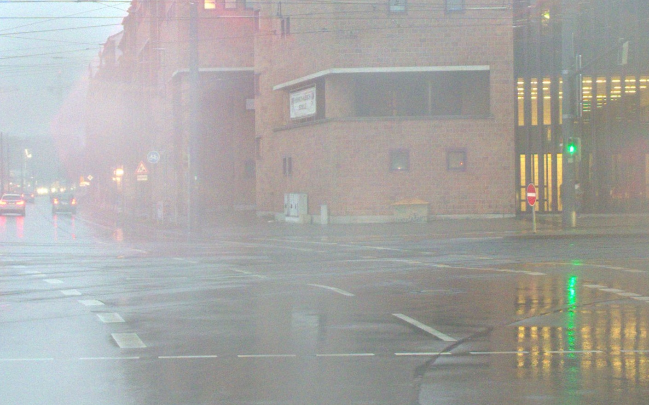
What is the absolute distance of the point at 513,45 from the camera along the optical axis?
2608 inches

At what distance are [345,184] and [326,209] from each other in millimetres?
3908

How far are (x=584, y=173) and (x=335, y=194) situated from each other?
45.6ft

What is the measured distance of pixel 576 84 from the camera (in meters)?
58.1

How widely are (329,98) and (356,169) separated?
4830 mm

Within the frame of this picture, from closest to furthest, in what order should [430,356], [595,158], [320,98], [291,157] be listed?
[430,356]
[595,158]
[320,98]
[291,157]

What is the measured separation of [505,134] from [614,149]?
15.1 ft

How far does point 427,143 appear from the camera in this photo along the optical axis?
66546 millimetres

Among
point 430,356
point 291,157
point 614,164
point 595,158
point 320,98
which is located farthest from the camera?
point 291,157

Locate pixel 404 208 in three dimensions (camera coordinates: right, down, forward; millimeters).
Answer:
(3408, 277, 66722)

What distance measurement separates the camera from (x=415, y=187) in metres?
66.6

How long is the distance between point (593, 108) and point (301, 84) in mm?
20744

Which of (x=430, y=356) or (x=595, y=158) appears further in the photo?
(x=595, y=158)

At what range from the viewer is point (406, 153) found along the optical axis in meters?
66.7

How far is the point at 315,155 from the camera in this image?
238 feet

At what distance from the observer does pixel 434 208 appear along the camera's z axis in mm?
65167

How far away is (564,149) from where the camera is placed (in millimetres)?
66157

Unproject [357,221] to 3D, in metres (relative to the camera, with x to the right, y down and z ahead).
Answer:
(1.42, 0.81, 66.84)

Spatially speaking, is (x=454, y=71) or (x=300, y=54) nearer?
(x=454, y=71)

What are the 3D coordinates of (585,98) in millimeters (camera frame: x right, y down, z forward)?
(9646, -3822, 58180)

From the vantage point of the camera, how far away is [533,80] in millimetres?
66806

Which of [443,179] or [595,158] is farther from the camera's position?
[443,179]

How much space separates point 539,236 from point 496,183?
24.8m
